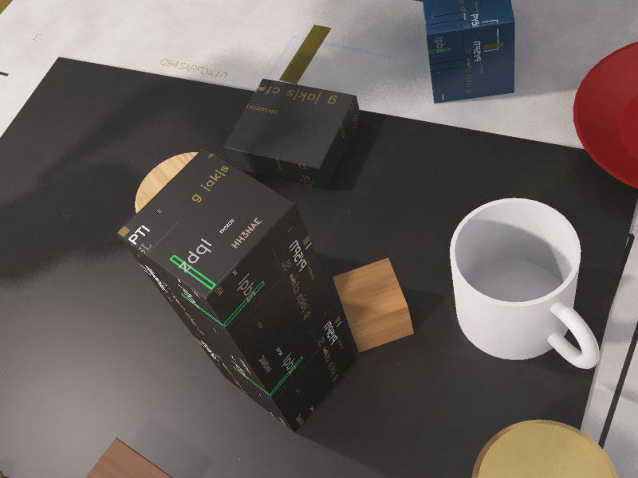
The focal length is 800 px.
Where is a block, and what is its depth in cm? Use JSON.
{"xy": [373, 304], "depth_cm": 54.1}
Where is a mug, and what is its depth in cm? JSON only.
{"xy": [519, 270], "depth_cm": 57.6}
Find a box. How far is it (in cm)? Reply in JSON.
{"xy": [244, 284], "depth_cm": 40.6}
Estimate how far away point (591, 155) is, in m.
0.594
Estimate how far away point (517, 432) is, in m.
0.482
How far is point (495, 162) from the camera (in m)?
0.636
